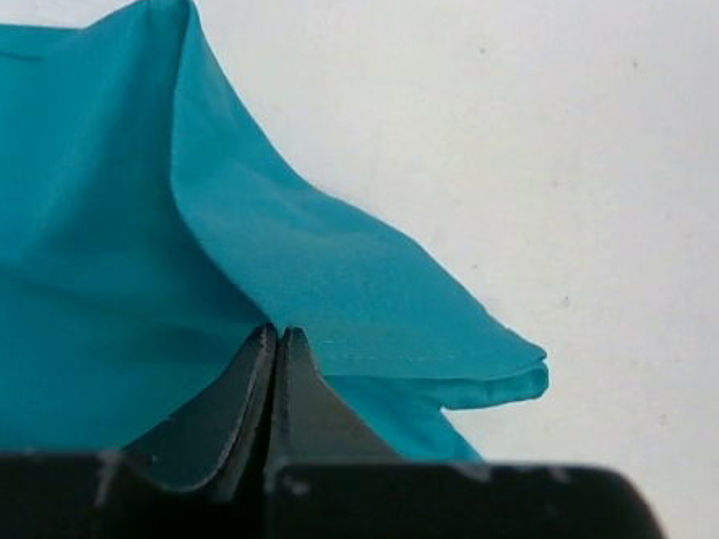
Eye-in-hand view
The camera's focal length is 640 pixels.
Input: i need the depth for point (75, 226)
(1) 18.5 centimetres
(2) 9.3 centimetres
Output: 1
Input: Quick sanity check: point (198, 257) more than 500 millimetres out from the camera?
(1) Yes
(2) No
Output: 2
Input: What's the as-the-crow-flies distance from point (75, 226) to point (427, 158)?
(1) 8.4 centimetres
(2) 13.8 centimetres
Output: 2
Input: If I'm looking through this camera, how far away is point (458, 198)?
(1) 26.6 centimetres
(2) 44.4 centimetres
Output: 1
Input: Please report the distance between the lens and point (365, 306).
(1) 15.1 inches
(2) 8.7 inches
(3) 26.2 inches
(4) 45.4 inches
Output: 2
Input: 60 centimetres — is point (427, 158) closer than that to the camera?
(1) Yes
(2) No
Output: 1
